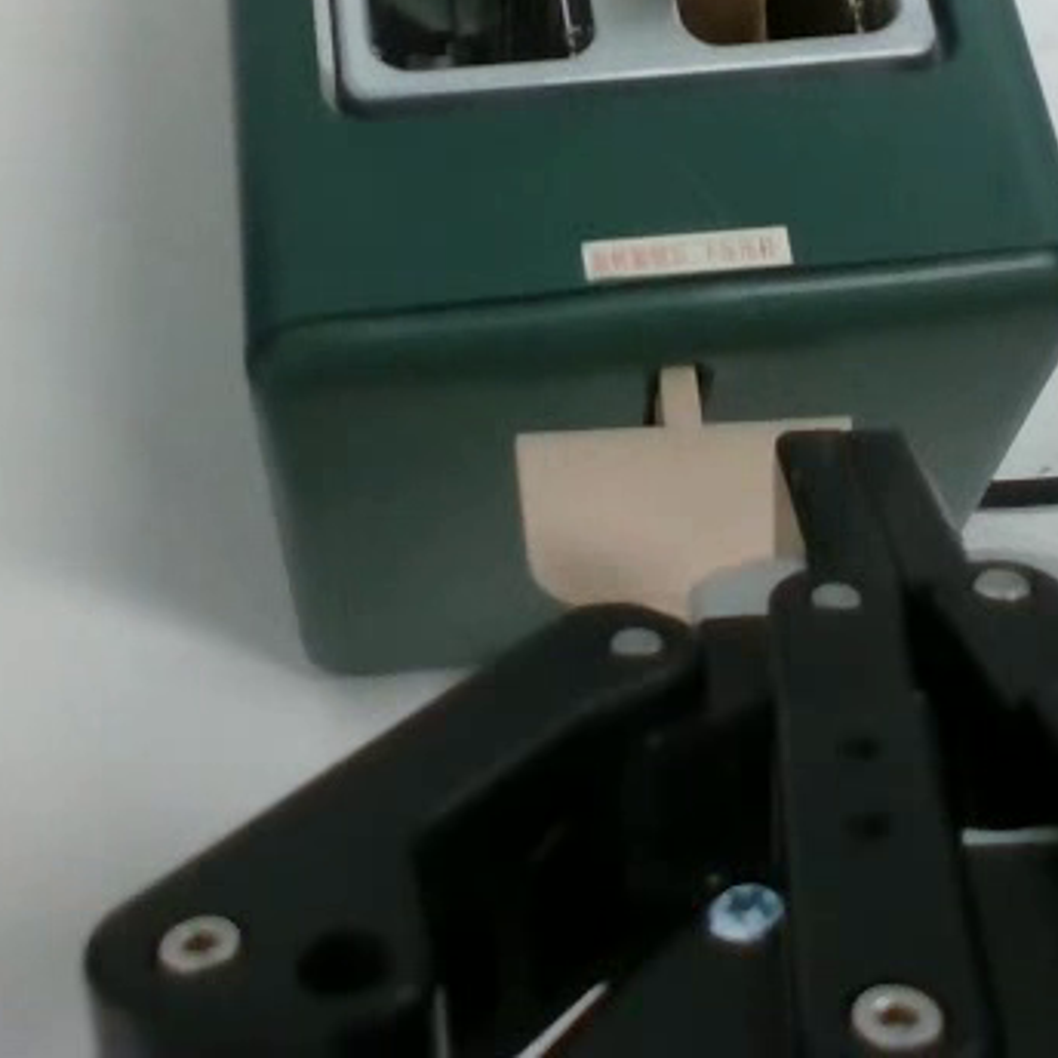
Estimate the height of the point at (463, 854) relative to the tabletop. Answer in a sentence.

Measured up from the tabletop, the point at (463, 854) is at 0.26 meters.

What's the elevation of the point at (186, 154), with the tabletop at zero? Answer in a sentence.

The point at (186, 154) is 0.00 meters above the tabletop.

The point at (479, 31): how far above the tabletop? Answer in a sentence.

Relative to the tabletop, the height of the point at (479, 31) is 0.07 meters.

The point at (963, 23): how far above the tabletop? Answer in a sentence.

The point at (963, 23) is 0.16 meters above the tabletop.

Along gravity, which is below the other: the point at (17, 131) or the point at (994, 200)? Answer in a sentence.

The one that's lower is the point at (17, 131).

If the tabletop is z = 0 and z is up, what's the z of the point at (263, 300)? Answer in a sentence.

Measured up from the tabletop, the point at (263, 300) is at 0.16 meters.

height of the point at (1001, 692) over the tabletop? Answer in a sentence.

Relative to the tabletop, the height of the point at (1001, 692) is 0.26 meters.

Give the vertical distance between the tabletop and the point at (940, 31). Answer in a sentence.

Relative to the tabletop, the height of the point at (940, 31) is 0.16 meters.

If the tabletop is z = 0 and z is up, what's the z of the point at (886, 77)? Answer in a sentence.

Relative to the tabletop, the height of the point at (886, 77) is 0.16 meters.

